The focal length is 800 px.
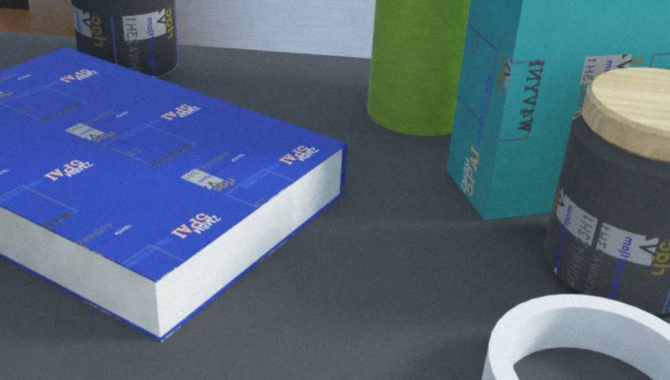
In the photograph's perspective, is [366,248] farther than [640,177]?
Yes

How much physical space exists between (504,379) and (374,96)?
0.911 feet

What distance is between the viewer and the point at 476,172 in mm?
463

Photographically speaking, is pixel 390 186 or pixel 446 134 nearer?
pixel 390 186

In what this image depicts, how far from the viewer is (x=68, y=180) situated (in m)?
0.408

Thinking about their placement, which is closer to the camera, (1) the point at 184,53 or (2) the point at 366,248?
(2) the point at 366,248

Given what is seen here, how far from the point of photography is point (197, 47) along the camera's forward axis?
66.1 cm

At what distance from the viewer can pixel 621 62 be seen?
42.6 centimetres

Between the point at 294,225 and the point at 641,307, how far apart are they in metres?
0.182

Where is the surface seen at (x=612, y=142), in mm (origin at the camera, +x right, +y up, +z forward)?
(125, 21, 360)

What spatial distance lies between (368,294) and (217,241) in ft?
0.261

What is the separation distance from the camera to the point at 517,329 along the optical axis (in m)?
0.344

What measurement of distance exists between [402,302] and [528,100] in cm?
12.7

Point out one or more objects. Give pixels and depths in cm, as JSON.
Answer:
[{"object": "book", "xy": [148, 187], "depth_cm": 40.6}]

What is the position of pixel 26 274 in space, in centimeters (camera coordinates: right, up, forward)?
(-15.3, -4.2, 39.7)

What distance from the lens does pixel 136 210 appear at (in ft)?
1.271

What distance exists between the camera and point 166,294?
355mm

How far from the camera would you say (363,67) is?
641mm
